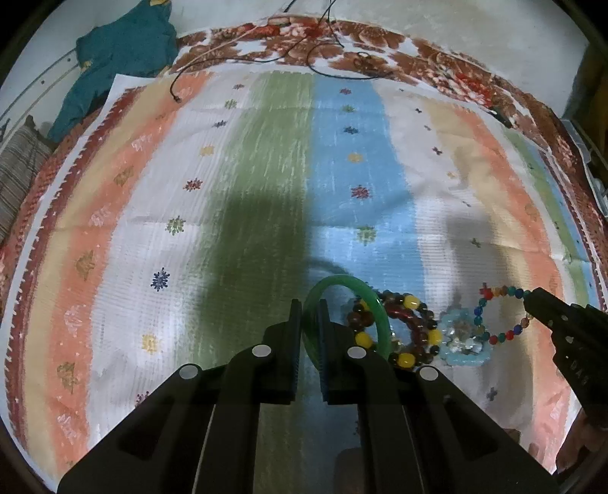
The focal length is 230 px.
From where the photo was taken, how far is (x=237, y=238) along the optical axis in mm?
210

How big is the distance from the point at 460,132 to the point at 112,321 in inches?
23.47

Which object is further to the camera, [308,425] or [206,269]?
[206,269]

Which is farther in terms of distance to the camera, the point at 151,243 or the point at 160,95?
the point at 160,95

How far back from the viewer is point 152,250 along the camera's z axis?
0.196 m

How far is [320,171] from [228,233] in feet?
0.411

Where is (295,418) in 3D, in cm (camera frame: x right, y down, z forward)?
(-1.0, 12.8, 14.5)

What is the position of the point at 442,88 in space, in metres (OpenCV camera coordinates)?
(0.358, -0.431, 0.433)

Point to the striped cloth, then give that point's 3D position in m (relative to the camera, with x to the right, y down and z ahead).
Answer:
(266, 171), at (-0.047, -0.090, 0.251)

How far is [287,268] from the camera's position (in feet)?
0.663

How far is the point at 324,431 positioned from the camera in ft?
0.470

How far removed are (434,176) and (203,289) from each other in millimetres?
304

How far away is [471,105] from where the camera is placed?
0.423m

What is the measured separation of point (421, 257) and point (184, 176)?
11.01 inches

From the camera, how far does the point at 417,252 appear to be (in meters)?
0.217

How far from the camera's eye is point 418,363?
0.168m

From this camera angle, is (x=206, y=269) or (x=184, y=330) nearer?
(x=184, y=330)

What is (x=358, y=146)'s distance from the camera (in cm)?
28.2
